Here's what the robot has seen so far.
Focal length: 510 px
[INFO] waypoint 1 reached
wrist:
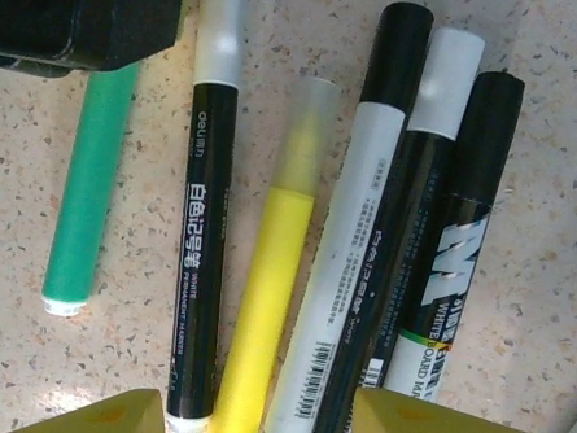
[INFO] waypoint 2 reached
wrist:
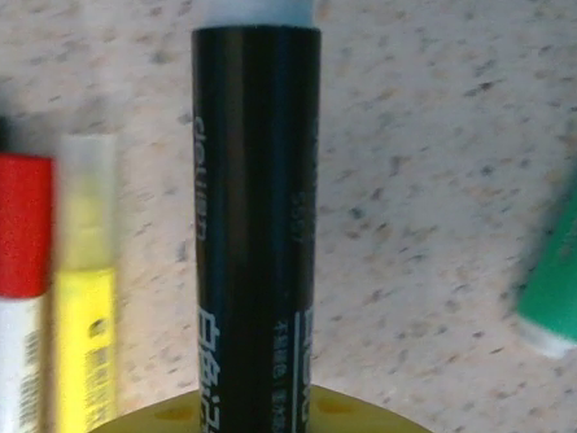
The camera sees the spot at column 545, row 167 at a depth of 12.8 centimeters.
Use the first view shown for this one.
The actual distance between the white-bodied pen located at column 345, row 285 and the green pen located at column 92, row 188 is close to 8.8 centimeters.
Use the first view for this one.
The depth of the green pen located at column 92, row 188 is 16.4 centimeters.
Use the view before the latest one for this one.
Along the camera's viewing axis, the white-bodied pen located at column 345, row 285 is 15.4 centimeters out.
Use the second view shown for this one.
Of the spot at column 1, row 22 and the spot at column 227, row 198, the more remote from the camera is the spot at column 1, row 22.
